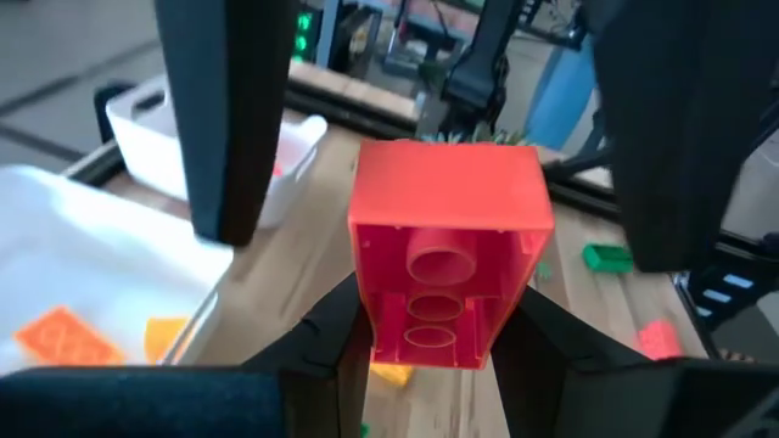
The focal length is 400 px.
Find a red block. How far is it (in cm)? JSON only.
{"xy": [444, 248], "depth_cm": 6.6}
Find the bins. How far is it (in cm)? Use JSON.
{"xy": [73, 263], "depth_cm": 34.0}
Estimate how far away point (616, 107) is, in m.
0.063
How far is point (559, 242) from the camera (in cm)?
57.0
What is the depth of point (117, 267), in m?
0.347
